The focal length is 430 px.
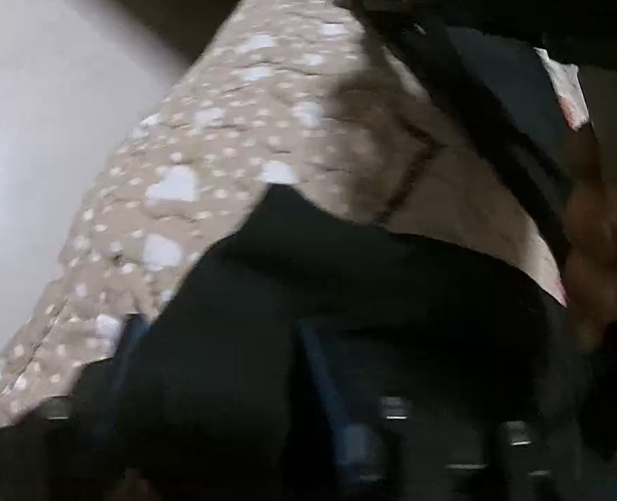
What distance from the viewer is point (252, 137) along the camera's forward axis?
15.1 centimetres

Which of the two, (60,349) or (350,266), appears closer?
(60,349)

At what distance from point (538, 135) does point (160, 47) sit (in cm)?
45.2

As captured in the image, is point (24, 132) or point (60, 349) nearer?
point (60, 349)

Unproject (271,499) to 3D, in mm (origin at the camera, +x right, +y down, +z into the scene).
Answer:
(-6, 60, 91)

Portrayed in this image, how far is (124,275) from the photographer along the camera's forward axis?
11.9cm

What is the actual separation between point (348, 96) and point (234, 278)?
9.2 centimetres

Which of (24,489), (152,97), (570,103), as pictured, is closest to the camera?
(24,489)

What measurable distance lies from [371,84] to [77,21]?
430mm

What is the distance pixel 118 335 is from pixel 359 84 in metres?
0.135

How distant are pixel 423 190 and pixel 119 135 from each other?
0.379m

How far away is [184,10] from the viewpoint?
0.510m

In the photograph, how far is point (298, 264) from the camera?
0.422 ft

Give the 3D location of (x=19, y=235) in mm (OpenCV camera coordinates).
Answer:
(-274, -10, 344)

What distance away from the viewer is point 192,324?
112mm

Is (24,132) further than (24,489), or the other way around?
(24,132)

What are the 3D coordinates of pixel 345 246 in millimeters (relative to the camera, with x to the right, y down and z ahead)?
(12, -1, 136)

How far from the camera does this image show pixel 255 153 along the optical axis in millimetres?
147

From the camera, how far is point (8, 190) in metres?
0.340

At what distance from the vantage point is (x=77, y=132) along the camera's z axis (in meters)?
0.395

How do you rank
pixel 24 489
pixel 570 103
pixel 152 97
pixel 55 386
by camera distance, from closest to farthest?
pixel 24 489, pixel 55 386, pixel 570 103, pixel 152 97

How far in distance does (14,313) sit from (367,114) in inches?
14.08

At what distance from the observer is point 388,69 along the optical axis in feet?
0.593
